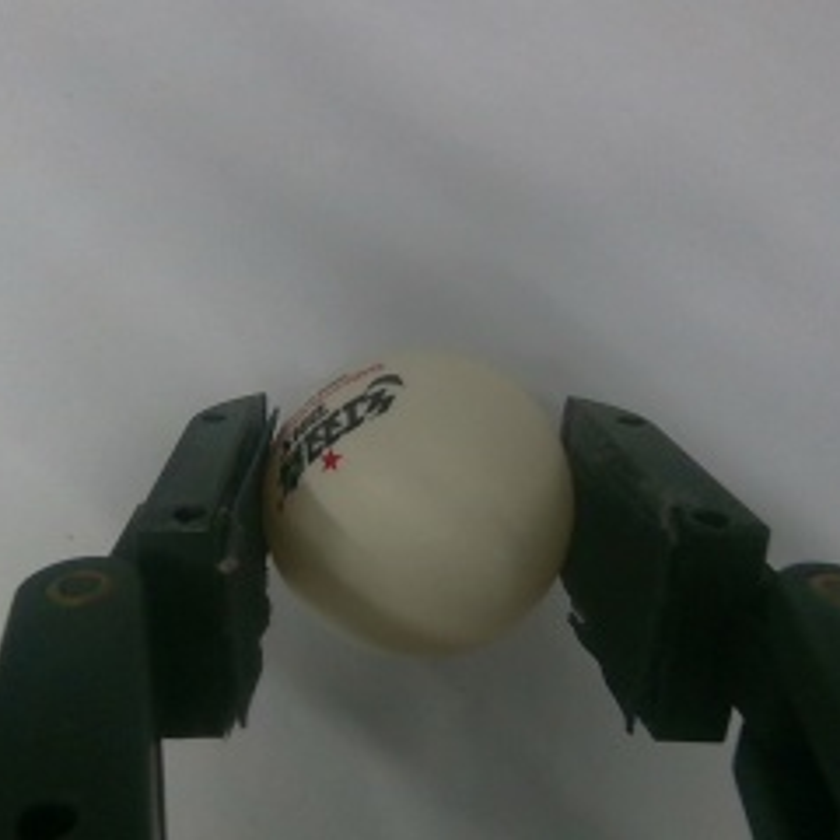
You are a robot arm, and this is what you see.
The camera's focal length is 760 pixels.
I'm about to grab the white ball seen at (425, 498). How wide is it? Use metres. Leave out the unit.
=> 0.036
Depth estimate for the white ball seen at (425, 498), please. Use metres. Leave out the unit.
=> 0.083
